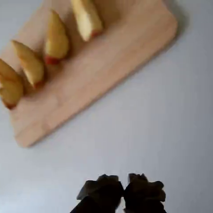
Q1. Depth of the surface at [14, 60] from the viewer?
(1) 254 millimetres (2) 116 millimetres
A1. 1

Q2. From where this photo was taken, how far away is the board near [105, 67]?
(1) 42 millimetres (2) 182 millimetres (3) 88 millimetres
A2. 2

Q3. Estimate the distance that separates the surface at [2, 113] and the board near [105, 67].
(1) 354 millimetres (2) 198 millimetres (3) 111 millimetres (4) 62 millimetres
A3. 2

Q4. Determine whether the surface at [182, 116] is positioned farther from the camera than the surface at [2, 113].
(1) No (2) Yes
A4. 1

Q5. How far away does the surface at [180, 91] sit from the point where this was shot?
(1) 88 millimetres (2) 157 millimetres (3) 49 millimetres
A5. 2

